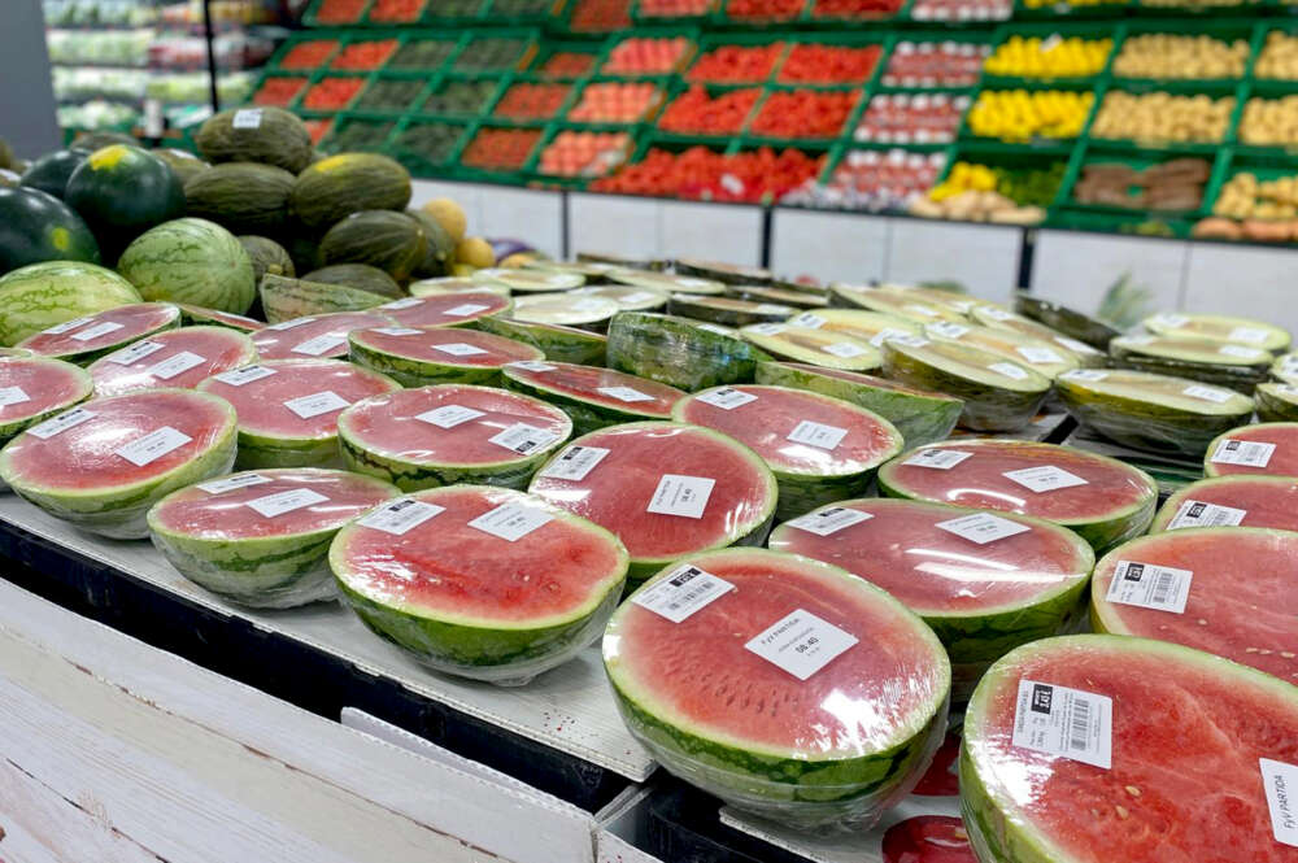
Prompt: Is the breadth of the white price tag at (x=801, y=643) smaller than 0.07 metres? Write 1 for yes and 0 for no.
Response: 1

Prompt: Along whichever side is longest, how long is the white price tag at (x=801, y=643)? Use m. Number only.
Response: 0.082

Prompt: Give me a length estimate for the red watermelon flesh at (x=944, y=558). Use m. Number only.
Response: 0.262

